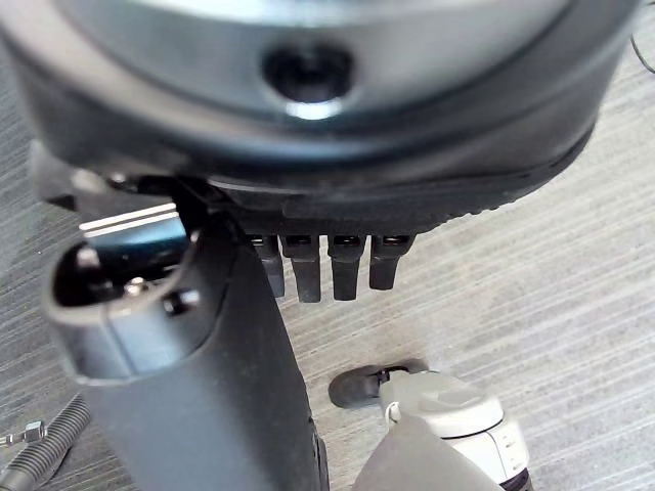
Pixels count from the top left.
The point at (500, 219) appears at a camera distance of 57 cm.
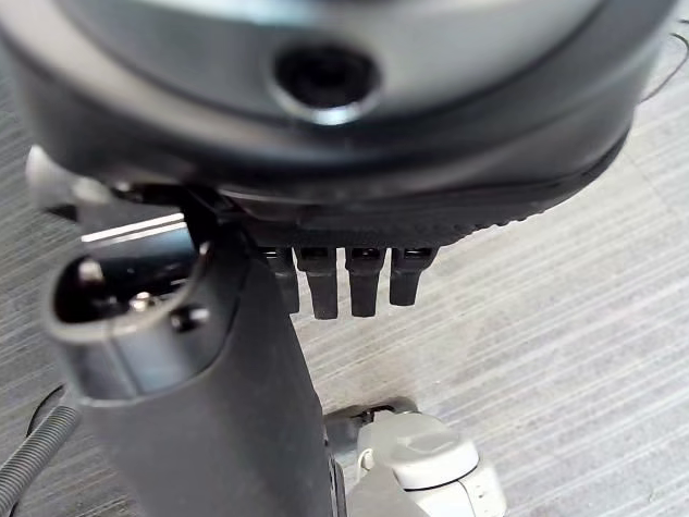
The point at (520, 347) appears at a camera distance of 56 cm.
